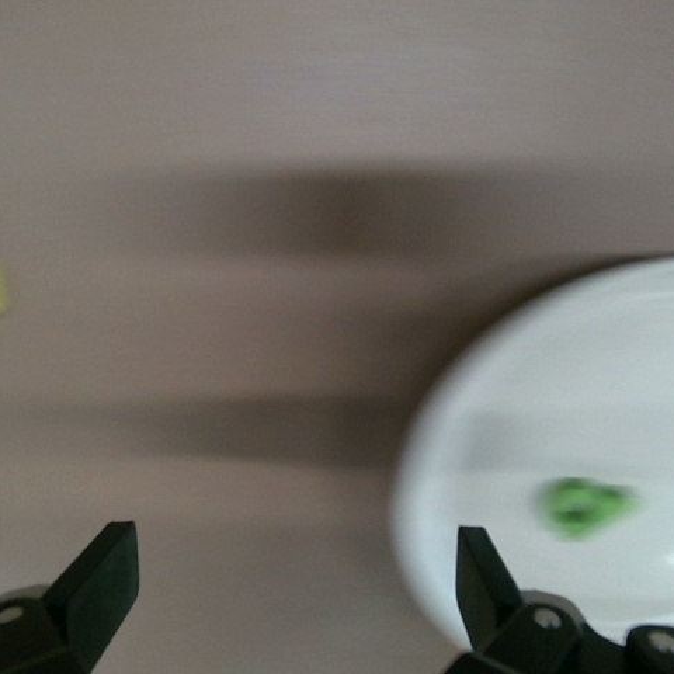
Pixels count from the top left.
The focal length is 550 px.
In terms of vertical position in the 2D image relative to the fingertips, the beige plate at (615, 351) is further up.
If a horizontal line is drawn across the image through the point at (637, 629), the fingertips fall above it.
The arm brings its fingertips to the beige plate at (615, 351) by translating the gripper 117 mm right, 50 mm up and 47 mm forward.
